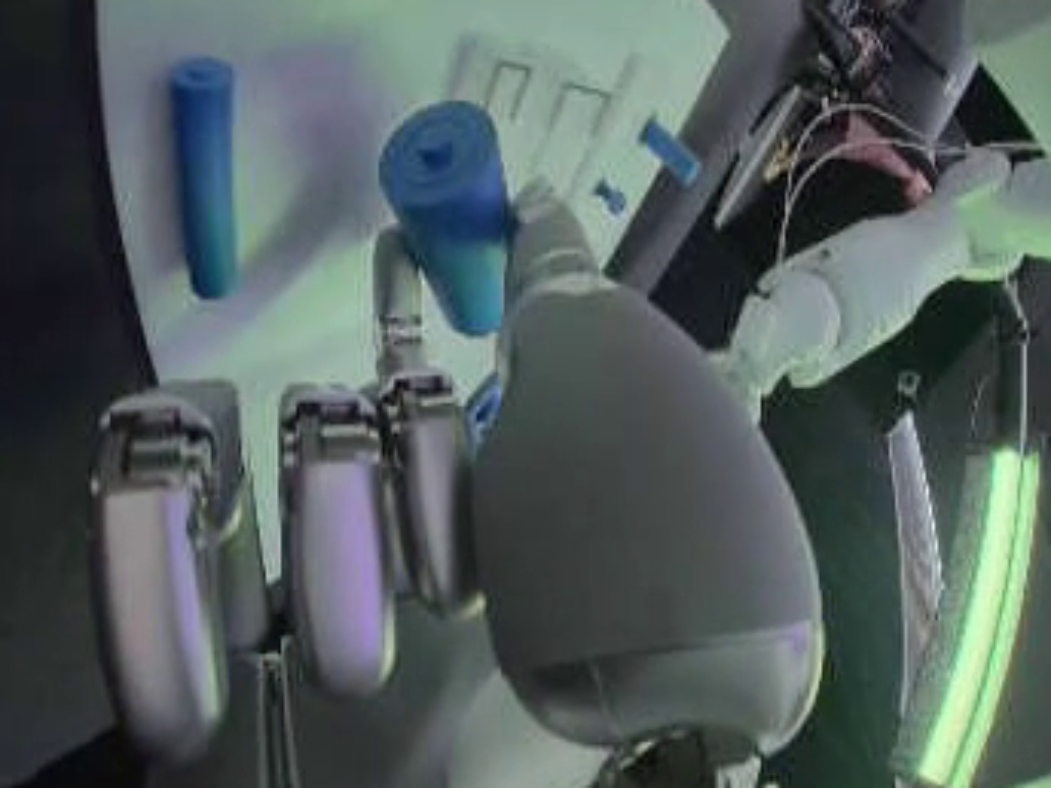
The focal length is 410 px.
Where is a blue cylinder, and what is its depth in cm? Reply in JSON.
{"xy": [203, 87], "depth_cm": 6.5}
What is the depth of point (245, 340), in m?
0.134
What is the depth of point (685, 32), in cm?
22.3
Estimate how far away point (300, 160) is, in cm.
10.9
